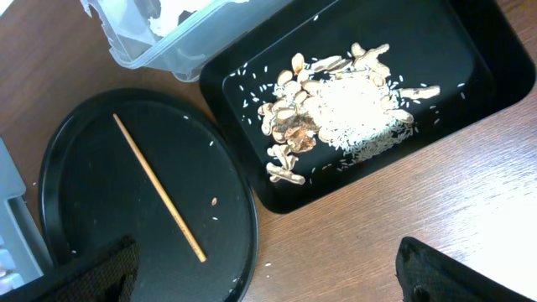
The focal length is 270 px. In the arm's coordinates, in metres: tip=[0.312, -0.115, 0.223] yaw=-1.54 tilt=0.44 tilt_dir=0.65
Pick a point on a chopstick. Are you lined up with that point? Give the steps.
Chopstick: at (143, 160)
Going straight down, the gripper lands at: (319, 167)
Error right in the picture ~ -0.244 m
Error up in the picture ~ -0.001 m
Picture right, in the arm's axes = (cos(yaw), sin(yaw)) = (cos(-1.54), sin(-1.54)) = (0.031, -1.000)
Picture up, in the arm's axes = (-sin(yaw), cos(yaw)) = (1.000, 0.031)
Move = error right * picture right + error up * picture up = -0.244 * (0.031, -1.000) + (-0.001) * (1.000, 0.031) = (-0.009, 0.244) m
New position = tip + move = (0.312, -0.115) + (-0.009, 0.244) = (0.303, 0.129) m
Length of the move = sqrt((-0.009)**2 + 0.244**2) = 0.244 m
Lined up (within 0.02 m)? 0.244 >= 0.02, so no
